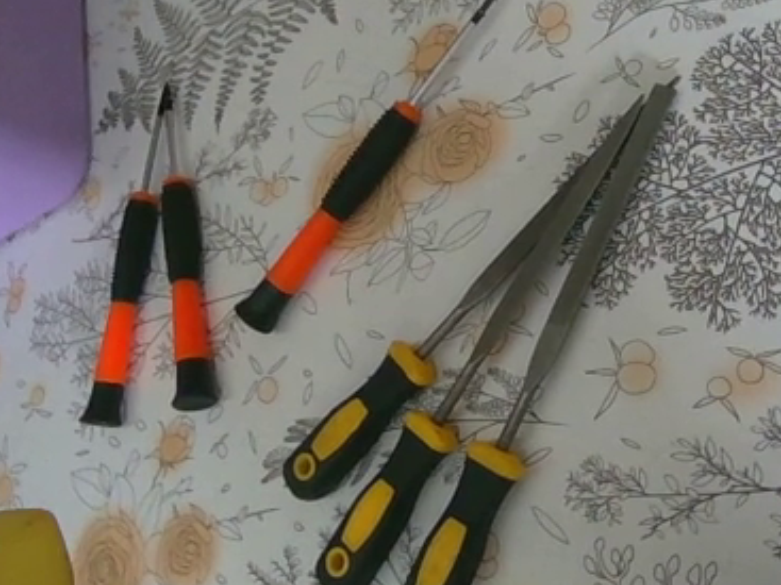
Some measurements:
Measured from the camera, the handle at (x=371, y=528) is 0.243 m away.
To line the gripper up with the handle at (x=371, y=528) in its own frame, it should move 0.025 m to the left and 0.110 m down.
